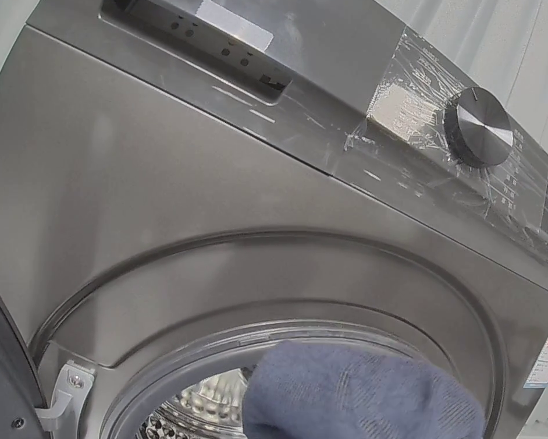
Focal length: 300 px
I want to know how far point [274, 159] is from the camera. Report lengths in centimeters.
about 17.0 centimeters

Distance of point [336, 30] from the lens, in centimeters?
about 15.9 centimeters

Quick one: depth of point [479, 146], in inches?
about 6.4 inches

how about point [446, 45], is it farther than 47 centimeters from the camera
yes

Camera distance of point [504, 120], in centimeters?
about 16.9 centimeters

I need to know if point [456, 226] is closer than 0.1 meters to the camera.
no

